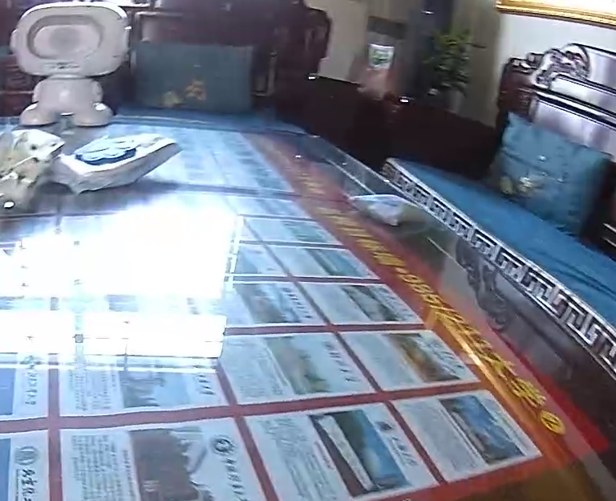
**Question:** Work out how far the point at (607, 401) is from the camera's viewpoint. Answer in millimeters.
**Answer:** 400 mm

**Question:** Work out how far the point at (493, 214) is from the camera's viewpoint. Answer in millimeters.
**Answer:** 1385 mm

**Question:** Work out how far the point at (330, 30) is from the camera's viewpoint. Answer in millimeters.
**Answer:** 2292 mm

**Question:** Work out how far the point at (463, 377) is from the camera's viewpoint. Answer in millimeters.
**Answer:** 369 mm

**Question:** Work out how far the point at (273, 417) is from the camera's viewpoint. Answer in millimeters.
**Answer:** 274 mm

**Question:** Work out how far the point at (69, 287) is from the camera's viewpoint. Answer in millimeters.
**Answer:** 356 mm

